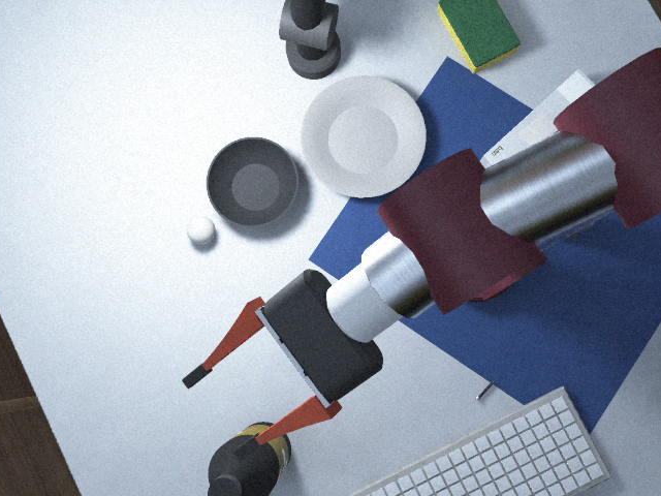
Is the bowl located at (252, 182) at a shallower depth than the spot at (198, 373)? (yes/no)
no
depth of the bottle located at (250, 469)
The bottle located at (250, 469) sits about 79.3 centimeters away.
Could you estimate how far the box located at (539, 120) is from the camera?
Around 102.3 centimeters.
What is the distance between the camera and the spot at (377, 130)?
The depth is 106.6 centimeters.
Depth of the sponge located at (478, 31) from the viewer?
Somewhere near 104.9 centimeters.
